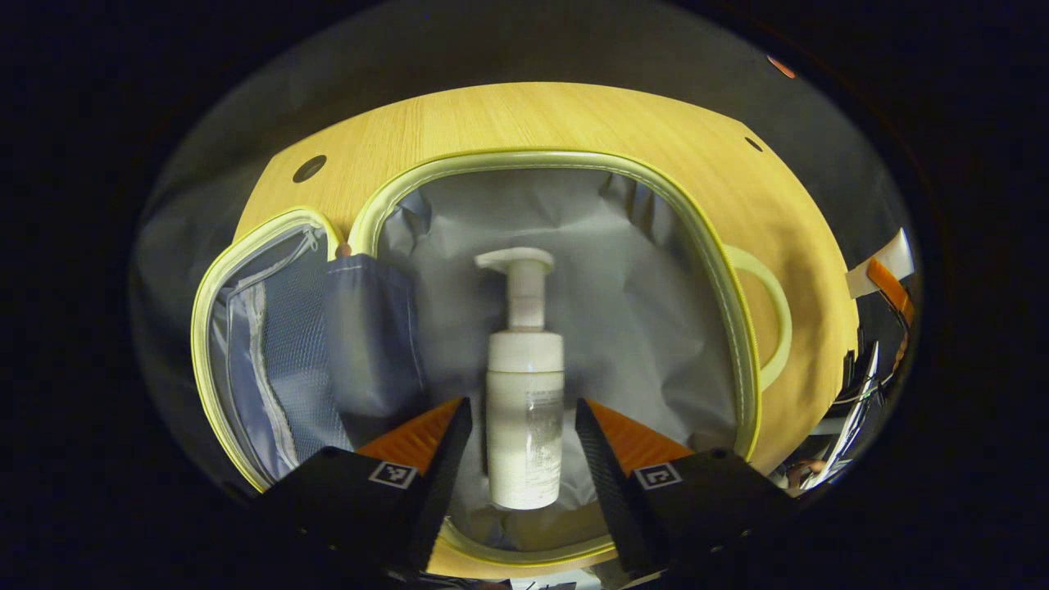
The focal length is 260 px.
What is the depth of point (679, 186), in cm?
14.4
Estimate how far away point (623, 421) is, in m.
0.114
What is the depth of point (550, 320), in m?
0.188
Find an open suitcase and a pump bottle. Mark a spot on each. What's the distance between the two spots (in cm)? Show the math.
Open suitcase: at (565, 160), depth ~ 15.8 cm
Pump bottle: at (524, 409), depth ~ 12.8 cm
Offset across the image ~ 17.9 cm
Depth offset = 15.8 - 12.8 = 3.0 cm
Total distance = sqrt(offset across the image**2 + depth offset**2) = sqrt(17.9**2 + 3.0**2) = 18.1 cm
